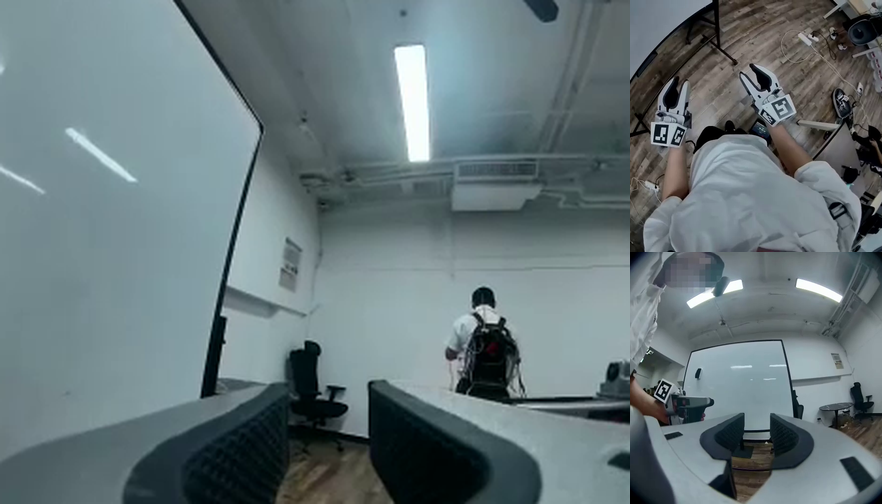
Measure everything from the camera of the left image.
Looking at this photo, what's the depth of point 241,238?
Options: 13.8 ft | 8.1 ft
8.1 ft
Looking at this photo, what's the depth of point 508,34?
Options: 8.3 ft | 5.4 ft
5.4 ft
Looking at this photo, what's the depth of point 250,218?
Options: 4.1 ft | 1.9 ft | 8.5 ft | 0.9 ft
8.5 ft
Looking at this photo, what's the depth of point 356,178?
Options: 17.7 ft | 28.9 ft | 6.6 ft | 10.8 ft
10.8 ft
